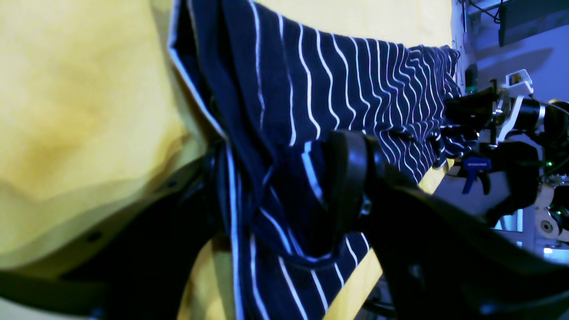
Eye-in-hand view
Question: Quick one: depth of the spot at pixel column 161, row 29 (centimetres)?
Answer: 9.7 cm.

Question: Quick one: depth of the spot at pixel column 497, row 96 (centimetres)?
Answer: 42.6 cm.

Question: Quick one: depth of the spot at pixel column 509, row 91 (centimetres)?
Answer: 42.4 cm.

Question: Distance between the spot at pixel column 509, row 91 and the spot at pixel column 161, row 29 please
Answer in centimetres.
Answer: 55.6 cm.

